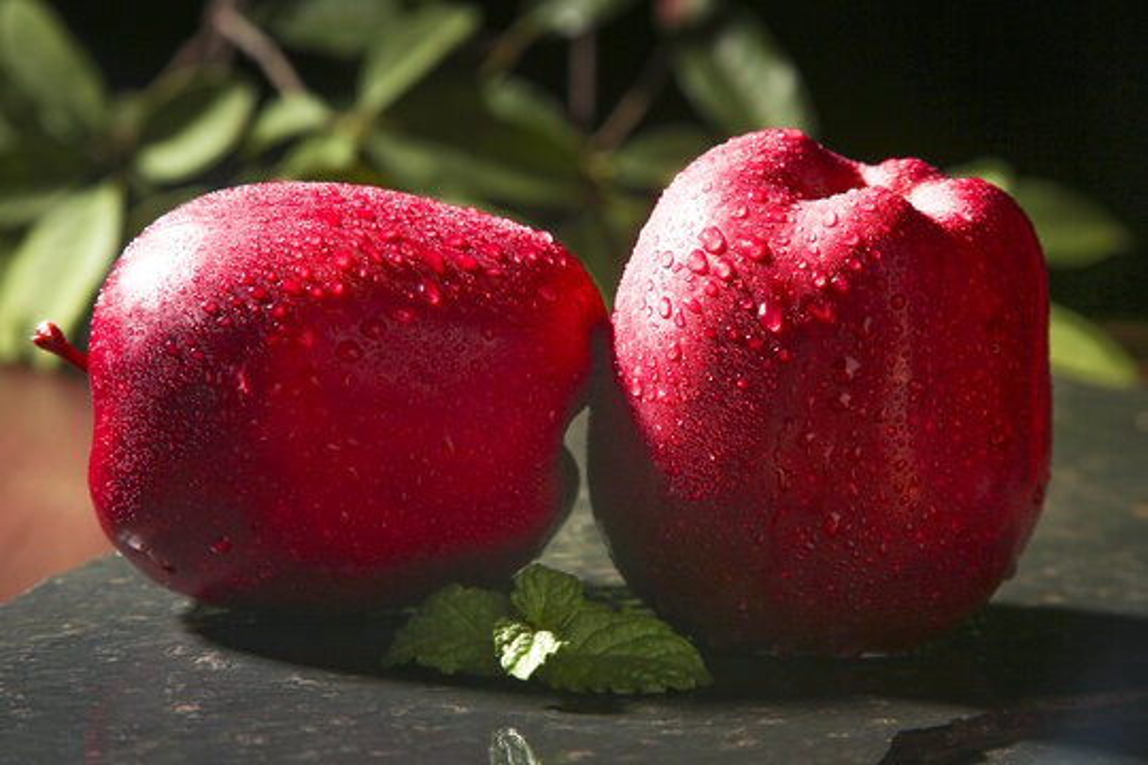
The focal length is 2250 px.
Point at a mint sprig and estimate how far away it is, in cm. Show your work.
Pixel: (547, 640)
Endpoints: (407, 623), (700, 657)
Size in pixels = sqrt((700 - 407)^2 + (657 - 623)^2) = 295 px
True size ≈ 4.6 cm
Distance = focal length * true size / size in pixels = 2250 * 4.6 / 295 = 35.1 cm
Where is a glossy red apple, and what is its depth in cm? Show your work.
Pixel: (334, 396)
Endpoints: (96, 426), (589, 366)
Size in pixels = sqrt((589 - 96)^2 + (426 - 366)^2) = 497 px
True size ≈ 8.0 cm
Distance = focal length * true size / size in pixels = 2250 * 8.0 / 497 = 36.2 cm
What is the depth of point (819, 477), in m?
0.351
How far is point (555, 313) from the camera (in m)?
0.370
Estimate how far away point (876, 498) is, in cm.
35.2
